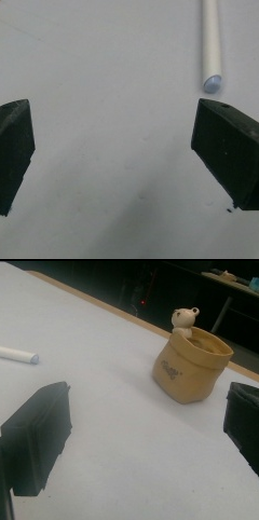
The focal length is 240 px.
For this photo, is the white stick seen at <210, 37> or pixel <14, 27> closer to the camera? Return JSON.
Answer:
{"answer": "white stick seen at <210, 37>"}
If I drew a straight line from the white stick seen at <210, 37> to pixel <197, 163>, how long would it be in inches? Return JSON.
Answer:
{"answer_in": 4.4}
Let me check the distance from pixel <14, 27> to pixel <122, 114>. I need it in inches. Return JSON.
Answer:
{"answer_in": 8.3}
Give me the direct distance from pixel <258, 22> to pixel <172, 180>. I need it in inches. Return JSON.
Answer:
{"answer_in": 6.4}
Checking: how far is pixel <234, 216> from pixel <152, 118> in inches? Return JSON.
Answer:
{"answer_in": 3.1}
